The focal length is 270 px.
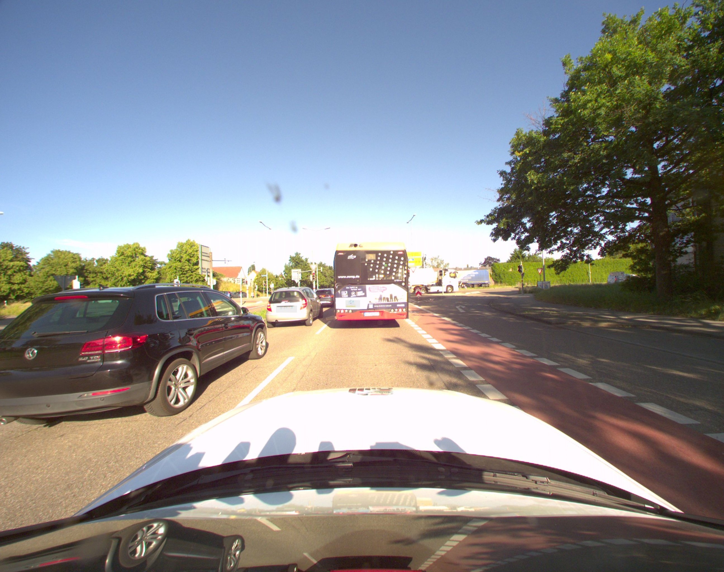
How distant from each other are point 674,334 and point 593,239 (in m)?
10.2

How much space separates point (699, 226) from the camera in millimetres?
13998

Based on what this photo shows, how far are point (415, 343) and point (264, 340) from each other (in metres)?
3.75

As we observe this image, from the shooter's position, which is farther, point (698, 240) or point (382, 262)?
point (698, 240)

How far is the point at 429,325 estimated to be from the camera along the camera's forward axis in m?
10.1

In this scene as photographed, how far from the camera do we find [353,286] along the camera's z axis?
30.2ft

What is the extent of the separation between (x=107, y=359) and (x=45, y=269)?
263 ft

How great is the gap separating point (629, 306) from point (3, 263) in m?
93.2

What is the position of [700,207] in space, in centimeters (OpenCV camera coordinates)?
(1645, -374, 1336)

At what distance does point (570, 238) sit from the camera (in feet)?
49.7

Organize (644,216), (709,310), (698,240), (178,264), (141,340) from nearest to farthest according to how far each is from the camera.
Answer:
(141,340)
(709,310)
(644,216)
(698,240)
(178,264)

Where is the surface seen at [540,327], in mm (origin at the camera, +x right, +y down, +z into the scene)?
(5994, 1478, 9344)

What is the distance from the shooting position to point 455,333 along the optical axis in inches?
332

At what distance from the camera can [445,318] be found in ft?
39.5

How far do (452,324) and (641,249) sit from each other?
1269cm

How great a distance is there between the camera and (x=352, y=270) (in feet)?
30.1

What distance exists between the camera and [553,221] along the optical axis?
15.6 metres

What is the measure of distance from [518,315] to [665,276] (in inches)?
227

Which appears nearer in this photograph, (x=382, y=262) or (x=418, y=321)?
(x=382, y=262)

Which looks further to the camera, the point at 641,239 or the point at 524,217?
the point at 641,239

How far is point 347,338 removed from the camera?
7.86 m

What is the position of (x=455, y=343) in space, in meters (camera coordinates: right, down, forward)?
(2.32, 1.51, 7.06)

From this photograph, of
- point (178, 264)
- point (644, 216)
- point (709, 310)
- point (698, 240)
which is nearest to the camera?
point (709, 310)
